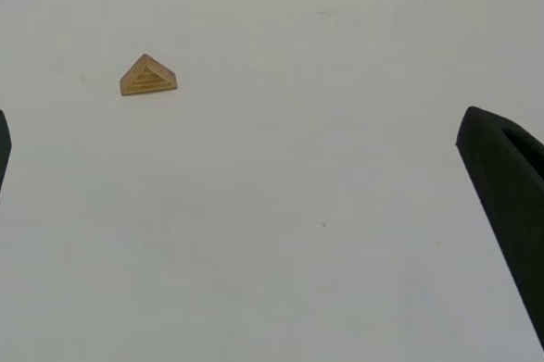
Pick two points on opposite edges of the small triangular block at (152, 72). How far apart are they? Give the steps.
Real size ≈ 4.2 cm
Edge pixels: (121, 77), (170, 70)
Size in pixels = √((170 - 121)² + (77 - 70)²) = 49 px
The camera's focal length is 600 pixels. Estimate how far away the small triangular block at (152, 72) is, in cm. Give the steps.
Distance from the camera = focal length · real size / size in pixels = 600 · 4.2 / 49 = 51.4 cm
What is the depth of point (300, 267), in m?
0.358
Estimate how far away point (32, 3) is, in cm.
65.0
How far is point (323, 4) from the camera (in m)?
0.608
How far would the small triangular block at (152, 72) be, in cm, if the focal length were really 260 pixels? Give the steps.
Distance from the camera = focal length · real size / size in pixels = 260 · 4.2 / 49 = 22.3 cm
